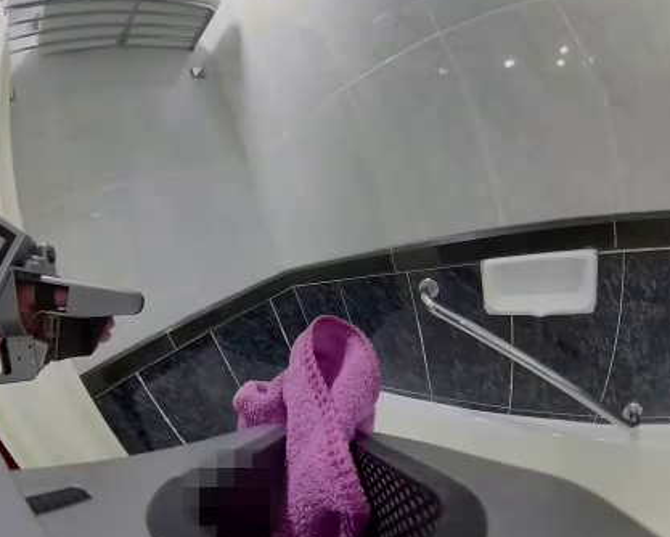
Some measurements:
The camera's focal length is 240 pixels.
point-to-point distance the surface at (174, 442)–the cloth @ (330, 434) ... 28.3 inches
the cloth @ (330, 434) camera distance ... 2.4 inches
measured depth of the surface at (174, 442) ... 18.5 inches
more distant of the surface at (424, 267) / the surface at (257, 367) ... the surface at (257, 367)
the surface at (407, 351) or the surface at (233, 479) farther away ... the surface at (407, 351)
farther object (the surface at (135, 323) | the surface at (253, 298)) ... the surface at (253, 298)
